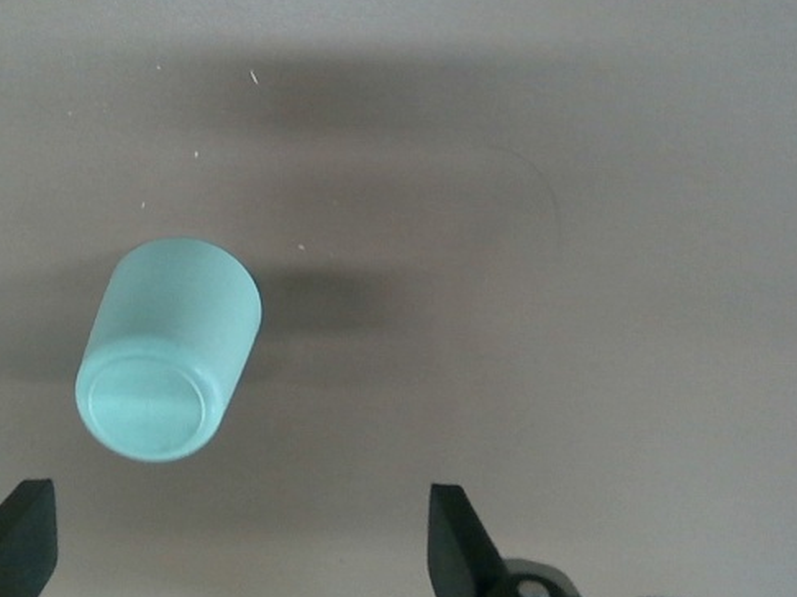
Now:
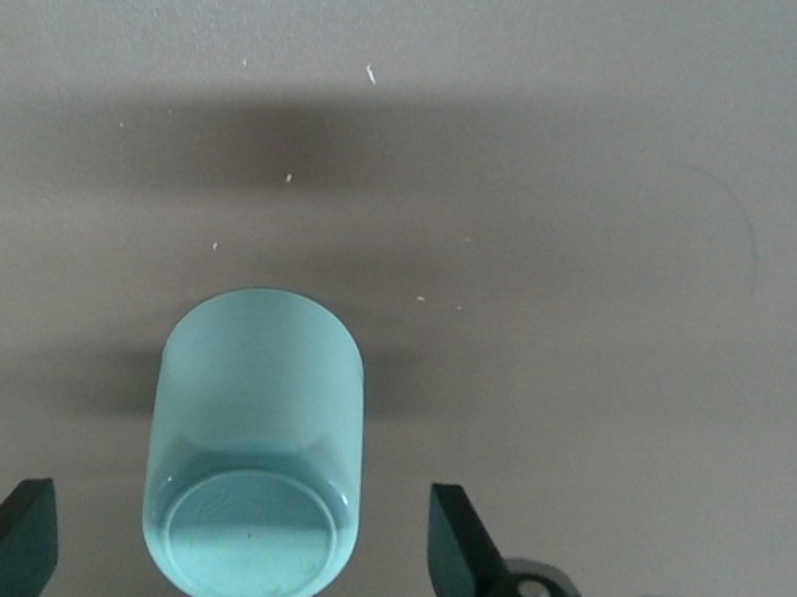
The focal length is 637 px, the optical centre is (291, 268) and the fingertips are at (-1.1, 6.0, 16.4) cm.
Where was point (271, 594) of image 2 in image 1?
[164, 447]
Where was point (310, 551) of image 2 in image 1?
[188, 417]
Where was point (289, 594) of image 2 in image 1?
[176, 447]
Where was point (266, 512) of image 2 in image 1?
[158, 389]
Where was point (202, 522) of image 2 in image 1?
[114, 395]
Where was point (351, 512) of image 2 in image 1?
[218, 395]
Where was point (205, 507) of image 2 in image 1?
[115, 385]
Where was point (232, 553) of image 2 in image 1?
[136, 418]
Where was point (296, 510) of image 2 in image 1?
[176, 388]
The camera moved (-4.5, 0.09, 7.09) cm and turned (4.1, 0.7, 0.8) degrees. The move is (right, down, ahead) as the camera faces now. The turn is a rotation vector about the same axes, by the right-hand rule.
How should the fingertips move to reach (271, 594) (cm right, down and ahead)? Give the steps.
Match in image 1: (164, 447)
Lens distortion: small
Corrected for the turn = (164, 447) rotated by (-4.1, -0.7, -0.8) degrees = (156, 500)
Disparity in x = 156 - 271 = -115 px
Pixels from centre = 156 - 291 = -135 px
Depth = (focal length * move right - pixels from centre * move ahead) / disparity = (637 * (-4.5) - (-135) * 7.09) / (-115) = (-2866.5 - (-957.15)) / (-115) = -1909.35 / (-115) = 16.6 cm
Right of the camera = (x - centre x) * depth / focal length = (271 - 291) * 16.6 / 637 = -0.5 cm
Down from the camera = (y - centre y) * depth / focal length = (594 - 268) * 16.6 / 637 = 8.5 cm
From the fingertips = (right, down, depth) - fingertips = (-0.5, 8.5, 16.6) - (-1.1, 6.0, 16.4) = (0.6, 2.5, 0.2) cm
Would the fingertips close on that exact spot? no
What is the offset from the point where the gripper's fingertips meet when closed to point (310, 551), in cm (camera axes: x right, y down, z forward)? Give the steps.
Match in image 1: (188, 417)
Lens distortion: small
Corrected for the turn = (188, 417) rotated by (-4.1, -0.7, -0.8) degrees = (180, 468)
Disparity in x = 180 - 310 = -130 px
Pixels from centre = 180 - 291 = -111 px
Depth = (focal length * move right - pixels from centre * move ahead) / disparity = (637 * (-4.5) - (-111) * 7.09) / (-130) = (-2866.5 - (-786.99)) / (-130) = -2079.51 / (-130) = 16.0 cm
Right of the camera = (x - centre x) * depth / focal length = (310 - 291) * 16.0 / 637 = 0.5 cm
Down from the camera = (y - centre y) * depth / focal length = (551 - 268) * 16.0 / 637 = 7.1 cm
From the fingertips = (right, down, depth) - fingertips = (0.5, 7.1, 16.0) - (-1.1, 6.0, 16.4) = (1.6, 1.1, -0.4) cm
Would the fingertips close on that exact spot? maybe
